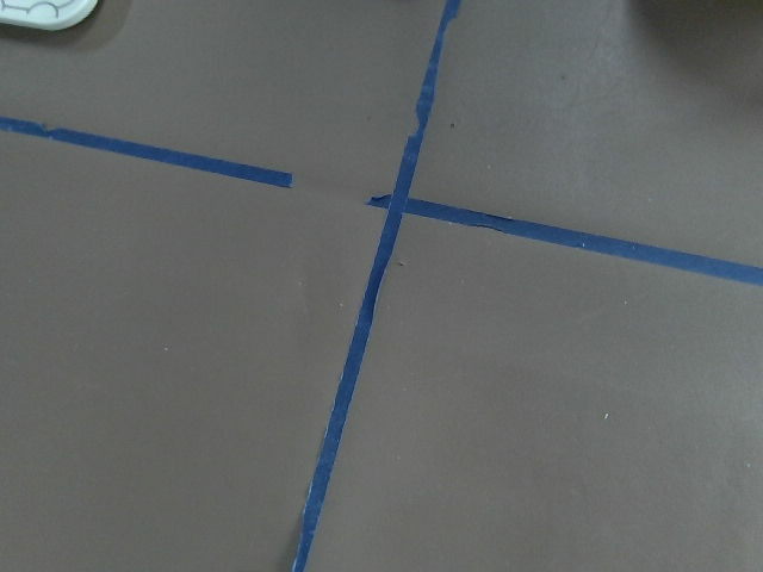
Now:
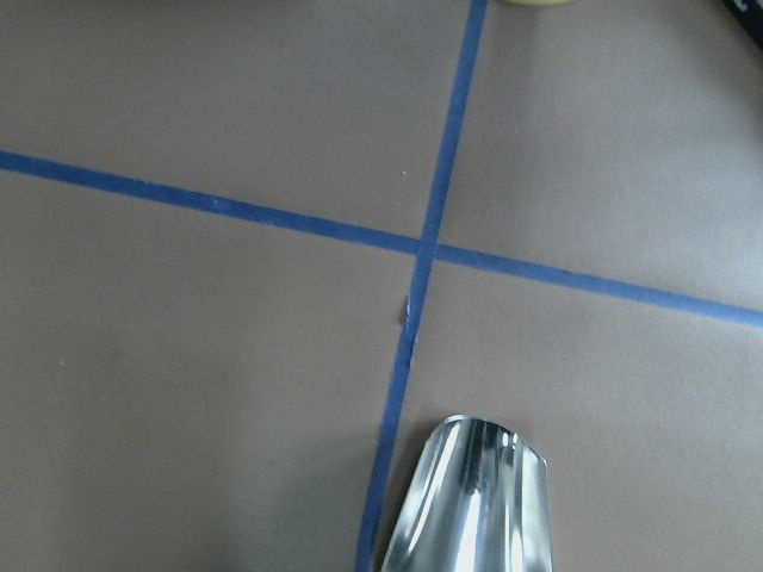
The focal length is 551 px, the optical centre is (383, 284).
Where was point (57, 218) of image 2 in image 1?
[735, 318]
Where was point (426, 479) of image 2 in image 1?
out of view
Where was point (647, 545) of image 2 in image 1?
out of view
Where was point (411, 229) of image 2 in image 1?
out of view
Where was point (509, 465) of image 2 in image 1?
out of view
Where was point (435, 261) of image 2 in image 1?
out of view
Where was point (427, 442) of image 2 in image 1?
out of view
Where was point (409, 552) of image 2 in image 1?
out of view
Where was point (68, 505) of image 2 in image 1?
out of view
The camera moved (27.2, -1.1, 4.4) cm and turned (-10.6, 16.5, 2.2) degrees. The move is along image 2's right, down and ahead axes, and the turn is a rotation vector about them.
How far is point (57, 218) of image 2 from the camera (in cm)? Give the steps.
Same point in image 1: (735, 318)
Lens distortion: small
Without the rotation = (735, 318) rotated by (10.6, -16.5, -2.2) degrees = (542, 208)
Disparity in x = 542 − 57 = 485 px
Pixels from centre = 542 − 383 = 159 px
Depth = (focal length × move right − pixels from centre × move ahead) / disparity = (551 × 27.2 − 159 × 4.4) / 485 = (14987.2 − 699.6) / 485 = 14287.6 / 485 = 29.5 cm
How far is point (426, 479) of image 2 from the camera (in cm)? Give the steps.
Same point in image 1: out of view, so can't triangulate
Depth by eye ≈ 30.8 cm
